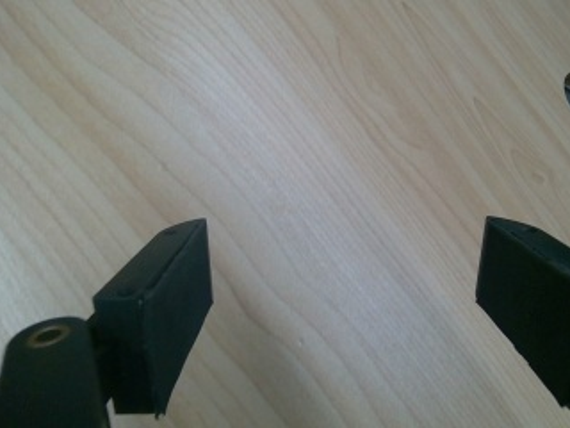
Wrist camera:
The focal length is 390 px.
> How far is the spot at <205, 286> from me, looking through this camera?
(A) 21 mm
(B) 35 mm
(C) 97 mm
(D) 59 mm
C
> What's the distance to the spot at <159, 371> from the camera position?
(A) 308 mm
(B) 34 mm
(C) 148 mm
(D) 71 mm
D
> What's the camera depth reading for the spot at <50, 259>?
(A) 703 mm
(B) 244 mm
(C) 415 mm
(D) 144 mm
D
> What's the camera's distance to the spot at <246, 343>?
(A) 291 mm
(B) 153 mm
B
> distance camera the spot at <0, 305>
(A) 136 mm
(B) 95 mm
A
> I want to know how far the spot at <535, 398> is from the spot at <159, 371>.
(A) 193 mm
(B) 92 mm
(C) 134 mm
(D) 280 mm
A
> What's the depth of the spot at <535, 398> in this frame?
(A) 93 mm
(B) 182 mm
B
> Work out how far the spot at <118, 45> is from the camera's viewpoint.
(A) 177 mm
(B) 358 mm
A
